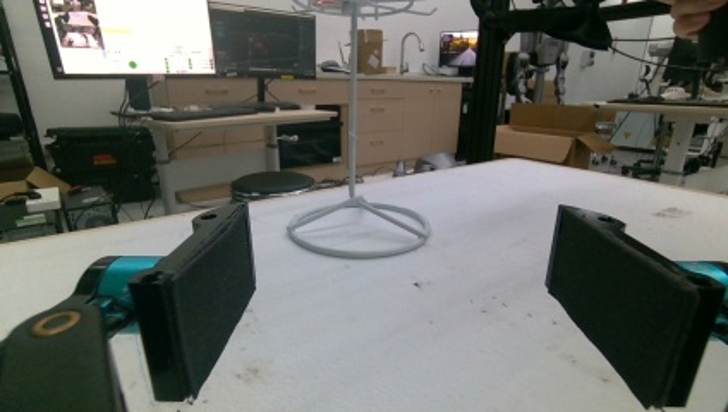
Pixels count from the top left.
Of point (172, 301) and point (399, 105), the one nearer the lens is point (172, 301).
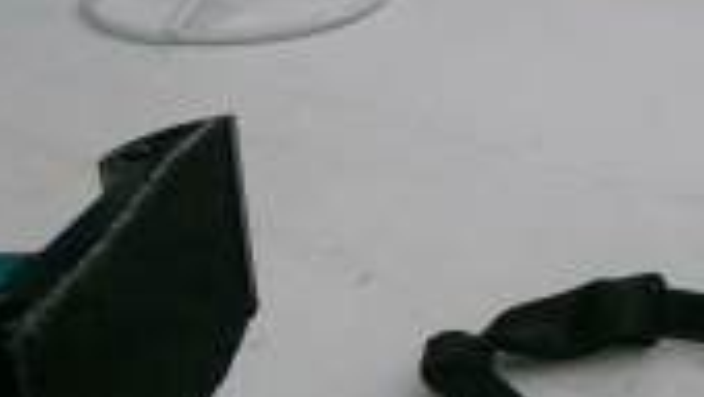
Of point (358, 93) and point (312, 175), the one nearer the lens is point (312, 175).
